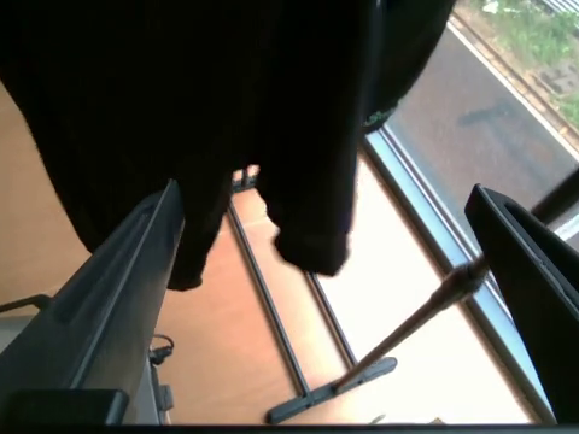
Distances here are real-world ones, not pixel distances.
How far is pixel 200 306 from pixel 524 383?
98.2 cm

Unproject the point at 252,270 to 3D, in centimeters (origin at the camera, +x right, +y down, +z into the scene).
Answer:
(-11.4, 17.2, 124.8)

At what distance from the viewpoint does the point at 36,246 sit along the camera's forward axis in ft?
3.989

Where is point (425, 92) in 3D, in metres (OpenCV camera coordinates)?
(0.462, -0.423, 1.307)

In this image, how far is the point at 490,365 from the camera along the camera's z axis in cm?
115.2

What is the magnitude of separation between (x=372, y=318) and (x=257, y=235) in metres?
0.456

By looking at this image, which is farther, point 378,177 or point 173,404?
point 378,177

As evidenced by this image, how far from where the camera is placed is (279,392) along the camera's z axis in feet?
3.531

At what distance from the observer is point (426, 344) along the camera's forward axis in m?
1.173

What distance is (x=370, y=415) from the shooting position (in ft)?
3.479

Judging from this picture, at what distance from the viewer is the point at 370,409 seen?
107.1 centimetres

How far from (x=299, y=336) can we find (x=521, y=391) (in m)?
0.672

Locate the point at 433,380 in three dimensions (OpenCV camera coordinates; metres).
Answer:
(0.422, 0.477, 1.119)

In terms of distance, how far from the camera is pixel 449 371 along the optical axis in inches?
44.66

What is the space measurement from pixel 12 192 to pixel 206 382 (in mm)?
906

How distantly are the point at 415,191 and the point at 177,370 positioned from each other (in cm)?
99.8

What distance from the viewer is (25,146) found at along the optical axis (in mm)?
1401

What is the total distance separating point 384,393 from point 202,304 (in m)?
0.589

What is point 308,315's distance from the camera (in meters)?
1.192
